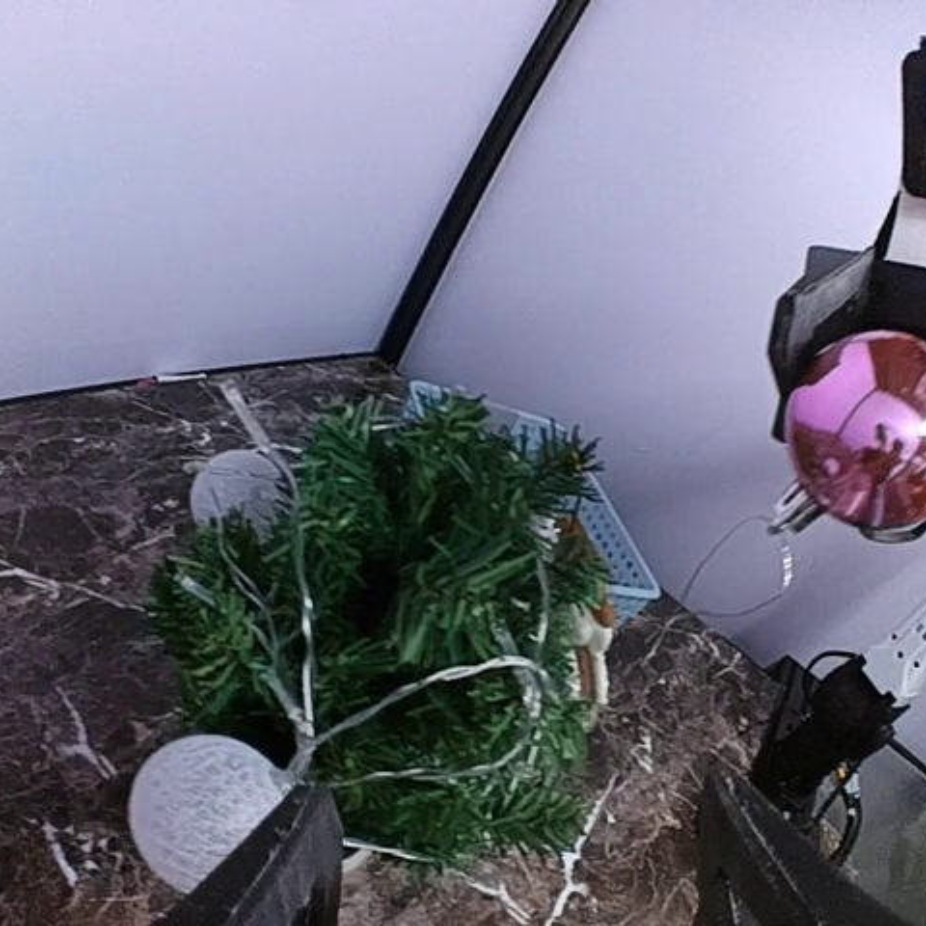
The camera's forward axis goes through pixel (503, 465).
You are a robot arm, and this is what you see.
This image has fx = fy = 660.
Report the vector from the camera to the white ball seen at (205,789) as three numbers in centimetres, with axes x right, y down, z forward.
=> (-8.1, 8.8, 15.2)
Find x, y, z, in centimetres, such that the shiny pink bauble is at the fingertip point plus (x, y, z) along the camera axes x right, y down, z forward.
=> (7.7, -6.5, 3.4)
